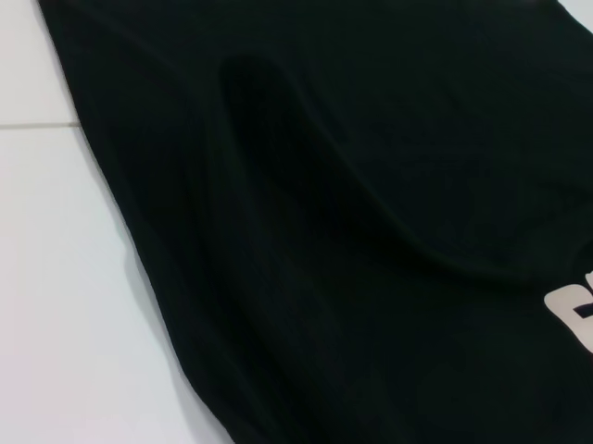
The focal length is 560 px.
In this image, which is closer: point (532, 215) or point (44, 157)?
Point (44, 157).

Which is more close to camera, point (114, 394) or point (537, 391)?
Point (114, 394).

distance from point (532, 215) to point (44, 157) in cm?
Approximately 27 cm.

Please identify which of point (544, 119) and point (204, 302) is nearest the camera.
Point (204, 302).

